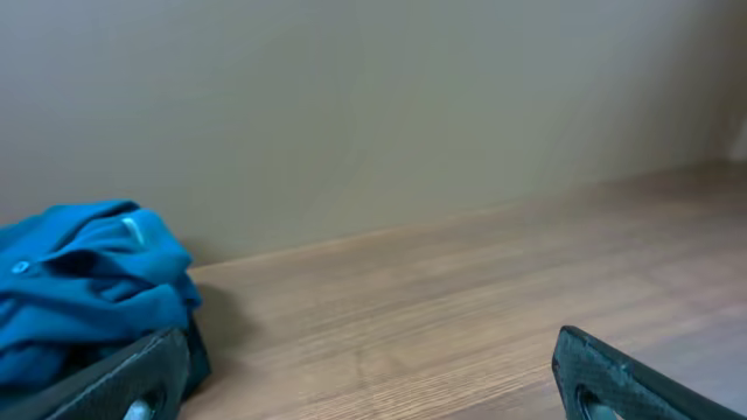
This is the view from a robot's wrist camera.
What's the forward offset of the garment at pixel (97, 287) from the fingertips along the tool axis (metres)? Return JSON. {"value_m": 0.180}
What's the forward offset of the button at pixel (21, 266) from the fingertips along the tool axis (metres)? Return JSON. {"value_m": 0.208}
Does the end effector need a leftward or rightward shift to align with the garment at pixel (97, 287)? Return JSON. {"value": "left"}
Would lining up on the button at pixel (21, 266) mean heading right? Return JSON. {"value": false}
